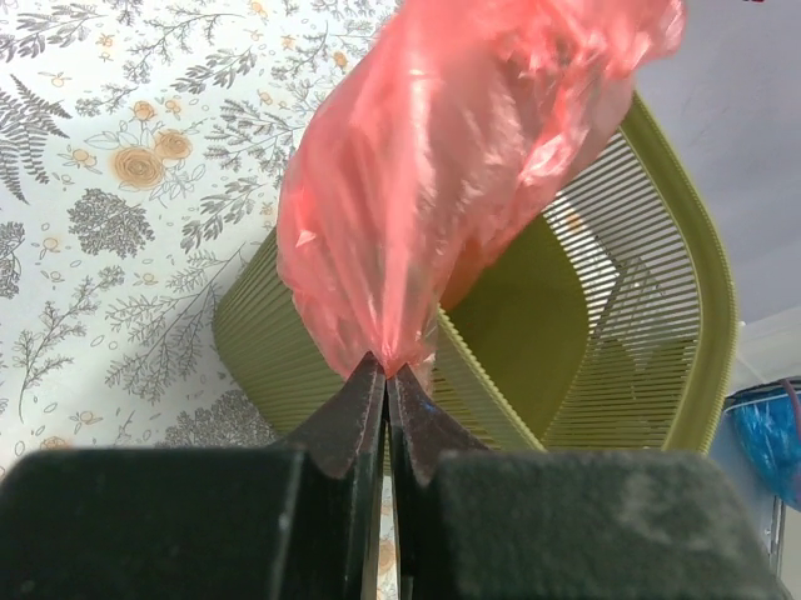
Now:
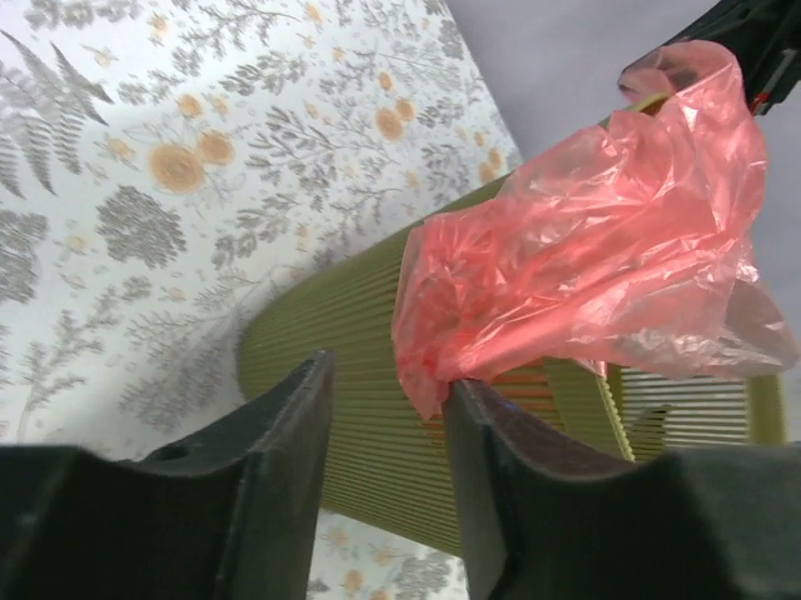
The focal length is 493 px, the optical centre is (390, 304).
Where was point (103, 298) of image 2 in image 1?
[81, 288]
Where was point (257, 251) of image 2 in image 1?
[223, 233]
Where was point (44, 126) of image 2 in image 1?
[11, 146]
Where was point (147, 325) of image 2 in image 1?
[124, 308]
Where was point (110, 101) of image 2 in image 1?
[69, 117]
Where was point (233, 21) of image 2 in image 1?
[178, 28]
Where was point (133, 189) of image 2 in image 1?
[98, 190]
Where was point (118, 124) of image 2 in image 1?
[78, 135]
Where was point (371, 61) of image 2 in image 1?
[323, 43]
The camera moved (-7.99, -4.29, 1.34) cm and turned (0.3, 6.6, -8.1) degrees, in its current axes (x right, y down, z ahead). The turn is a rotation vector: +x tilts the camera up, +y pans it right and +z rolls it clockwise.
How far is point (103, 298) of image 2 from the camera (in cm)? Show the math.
In image 1: (81, 288)
Lens distortion: small
With the camera's turn undone = (81, 288) rotated by (-0.3, -6.6, 8.1) degrees = (1, 238)
Disparity in x = 1 - 103 = -102 px
Pixels from centre = 1 - 390 = -389 px
Depth = (focal length * move right - pixels from centre * move ahead) / disparity = (493 * (-7.99) - (-389) * 1.34) / (-102) = (-3939.07 - (-521.26)) / (-102) = -3417.81 / (-102) = 33.5 cm
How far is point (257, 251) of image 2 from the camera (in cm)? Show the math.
In image 1: (223, 233)
Lens distortion: small
With the camera's turn undone = (223, 233) rotated by (-0.3, -6.6, 8.1) degrees = (170, 204)
Disparity in x = 170 - 257 = -87 px
Pixels from centre = 170 - 390 = -220 px
Depth = (focal length * move right - pixels from centre * move ahead) / disparity = (493 * (-7.99) - (-220) * 1.34) / (-87) = (-3939.07 - (-294.8)) / (-87) = -3644.27 / (-87) = 41.9 cm
